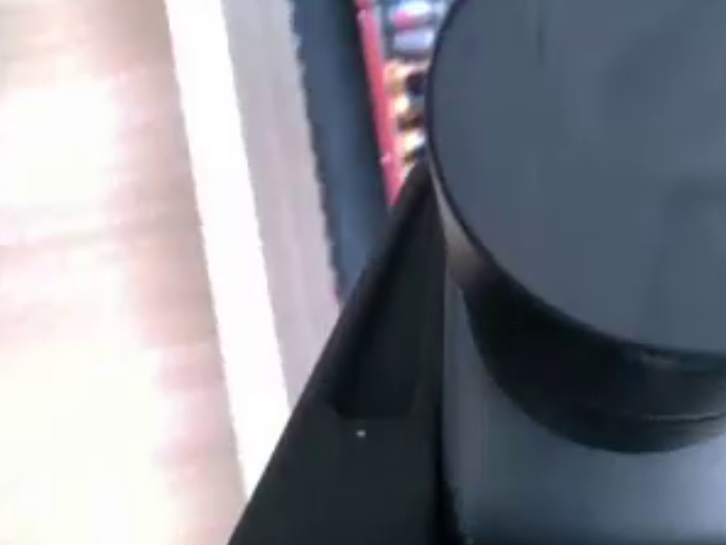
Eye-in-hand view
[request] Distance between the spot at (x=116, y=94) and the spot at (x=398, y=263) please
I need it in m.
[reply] approximately 0.499 meters
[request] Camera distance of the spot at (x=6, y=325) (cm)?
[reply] approximately 58.3 centimeters
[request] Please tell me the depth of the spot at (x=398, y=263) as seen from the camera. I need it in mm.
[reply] approximately 97 millimeters
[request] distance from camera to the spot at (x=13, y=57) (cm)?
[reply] approximately 56.4 centimeters
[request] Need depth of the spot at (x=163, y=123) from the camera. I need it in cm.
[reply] approximately 54.8 centimeters
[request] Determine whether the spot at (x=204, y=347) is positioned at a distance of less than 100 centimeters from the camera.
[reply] yes
